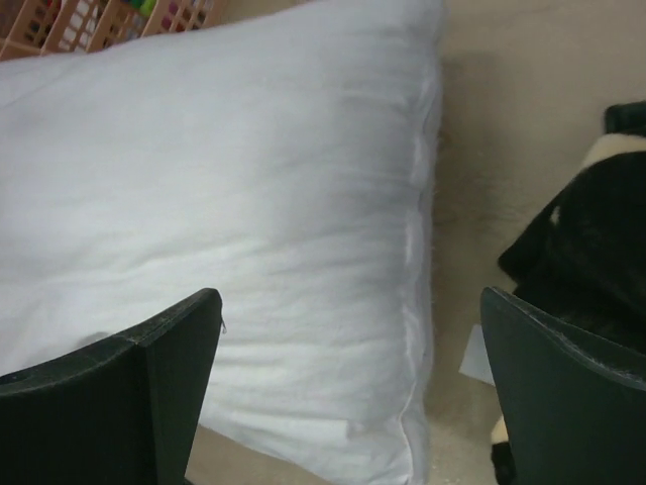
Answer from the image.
Question: Okay, the surface at (x=517, y=318) versus the surface at (x=460, y=166): which one's closer to the camera?
Answer: The surface at (x=517, y=318)

Question: Okay, the surface at (x=377, y=450) versus the surface at (x=558, y=451): which one's closer to the camera?
Answer: The surface at (x=558, y=451)

Question: Okay, the surface at (x=76, y=49) versus the surface at (x=626, y=144): which one's closer to the camera?
Answer: The surface at (x=626, y=144)

Question: How far is the surface at (x=252, y=47) from where the picture was taken in inches? Roughly is fine.
Answer: 13 inches

